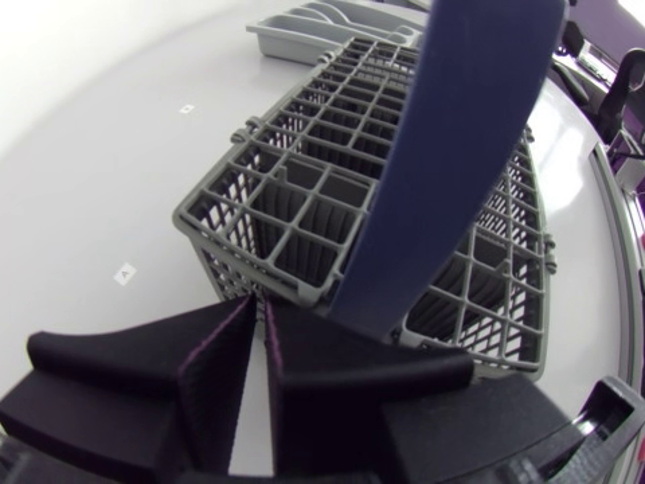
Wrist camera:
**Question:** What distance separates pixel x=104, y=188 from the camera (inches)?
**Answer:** 10.0 inches

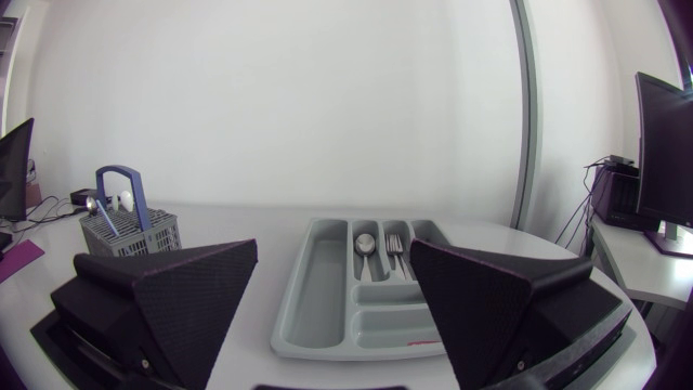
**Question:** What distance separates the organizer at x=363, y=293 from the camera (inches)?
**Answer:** 12.6 inches

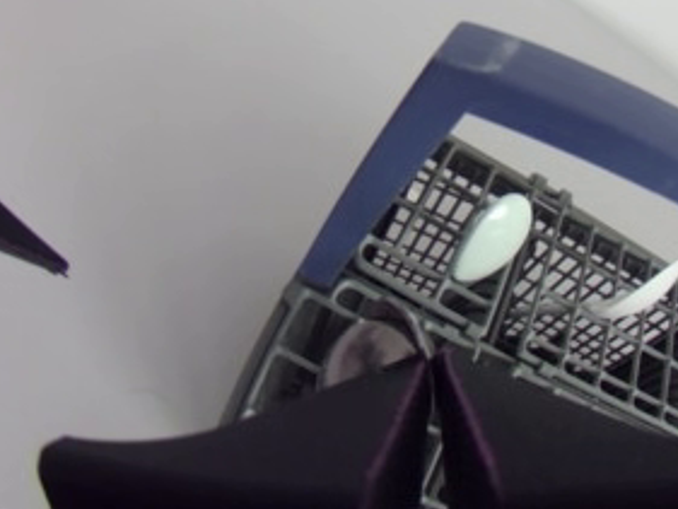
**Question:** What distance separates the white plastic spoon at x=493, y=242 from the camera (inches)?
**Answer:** 6.1 inches

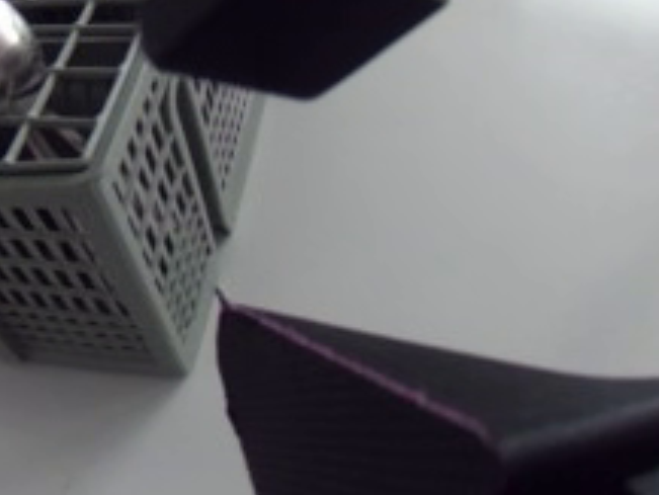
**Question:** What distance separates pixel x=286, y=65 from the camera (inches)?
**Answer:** 2.6 inches

